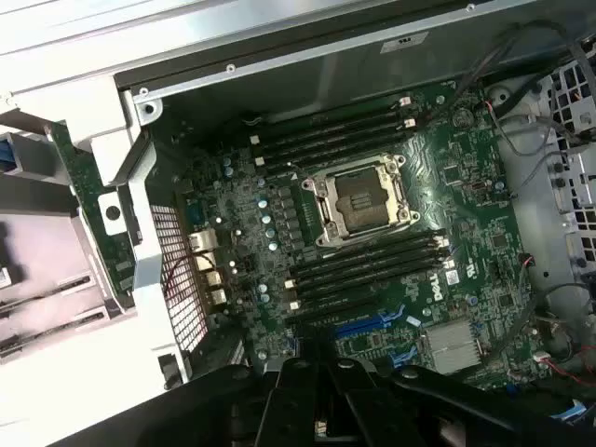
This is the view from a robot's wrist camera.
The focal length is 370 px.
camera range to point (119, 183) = 0.215 m
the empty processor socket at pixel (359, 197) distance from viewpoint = 0.351 m
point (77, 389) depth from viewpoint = 0.373 m
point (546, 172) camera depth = 0.362 m
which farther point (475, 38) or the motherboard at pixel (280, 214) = the motherboard at pixel (280, 214)
